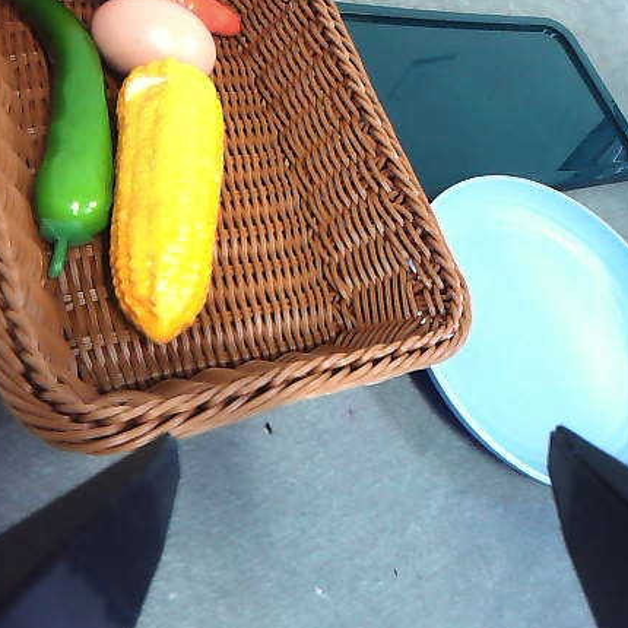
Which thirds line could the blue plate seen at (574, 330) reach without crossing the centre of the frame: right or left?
right
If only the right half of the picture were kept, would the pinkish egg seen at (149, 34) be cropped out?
yes
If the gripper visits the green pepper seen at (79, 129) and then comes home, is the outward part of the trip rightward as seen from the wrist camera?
no
